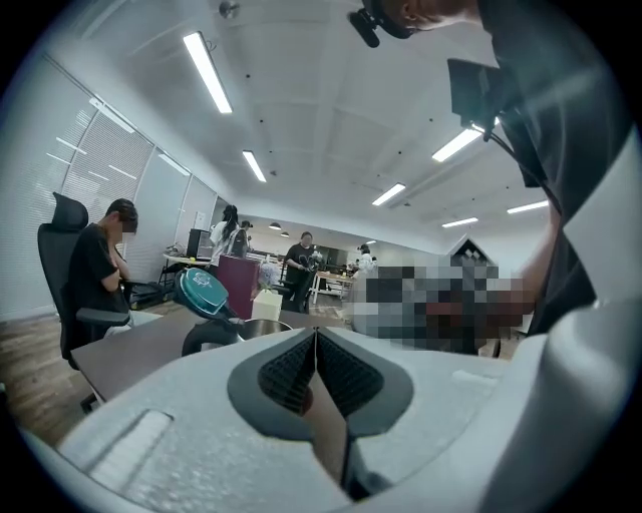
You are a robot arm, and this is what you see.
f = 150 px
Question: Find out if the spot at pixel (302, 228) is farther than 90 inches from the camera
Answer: yes

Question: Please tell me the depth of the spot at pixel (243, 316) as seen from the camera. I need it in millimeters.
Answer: around 604 millimeters

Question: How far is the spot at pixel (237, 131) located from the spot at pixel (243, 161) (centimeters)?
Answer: around 114.1 centimeters

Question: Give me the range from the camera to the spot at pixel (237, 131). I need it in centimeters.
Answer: around 255.8 centimeters

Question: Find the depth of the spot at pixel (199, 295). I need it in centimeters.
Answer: around 16.1 centimeters

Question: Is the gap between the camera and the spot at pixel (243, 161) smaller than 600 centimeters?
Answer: yes

